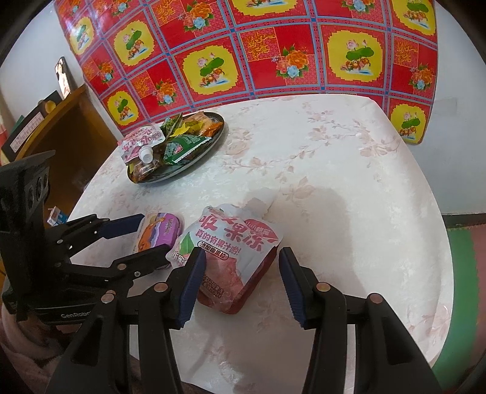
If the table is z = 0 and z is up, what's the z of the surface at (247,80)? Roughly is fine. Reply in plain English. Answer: It's 4 centimetres up.
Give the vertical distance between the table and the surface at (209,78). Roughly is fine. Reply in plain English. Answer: It's 6 centimetres up.
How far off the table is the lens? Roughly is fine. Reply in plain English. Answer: It's 14 centimetres up.
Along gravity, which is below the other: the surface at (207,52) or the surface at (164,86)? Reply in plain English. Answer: The surface at (164,86) is lower.
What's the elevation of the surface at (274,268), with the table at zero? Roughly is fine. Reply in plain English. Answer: Its height is 0 centimetres.
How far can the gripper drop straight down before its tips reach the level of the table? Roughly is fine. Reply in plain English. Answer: The tips are 2 centimetres up.
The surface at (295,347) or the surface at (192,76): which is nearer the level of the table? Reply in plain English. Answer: The surface at (295,347) is lower.
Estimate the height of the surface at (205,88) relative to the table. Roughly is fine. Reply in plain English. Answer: Its height is 4 centimetres.
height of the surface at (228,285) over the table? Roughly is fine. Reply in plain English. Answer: It's 3 centimetres up.
